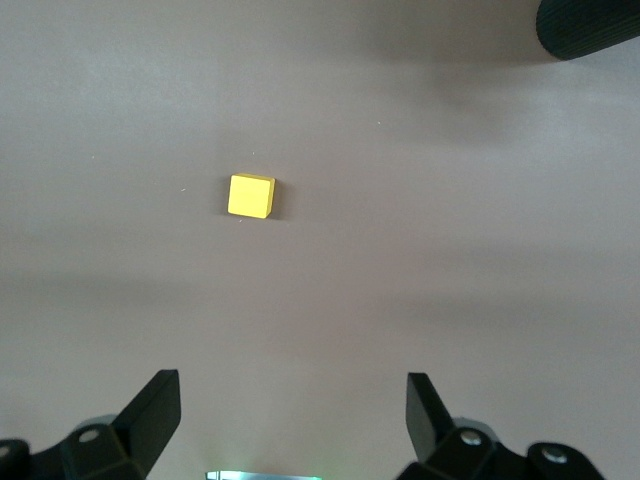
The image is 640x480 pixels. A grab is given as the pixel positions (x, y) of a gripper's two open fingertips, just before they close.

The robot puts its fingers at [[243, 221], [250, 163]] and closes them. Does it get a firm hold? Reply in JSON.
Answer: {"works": true}

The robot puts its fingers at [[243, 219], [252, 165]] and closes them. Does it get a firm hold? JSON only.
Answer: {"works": true}

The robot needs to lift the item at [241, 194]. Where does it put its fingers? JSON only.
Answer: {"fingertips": [[228, 189], [279, 197]]}

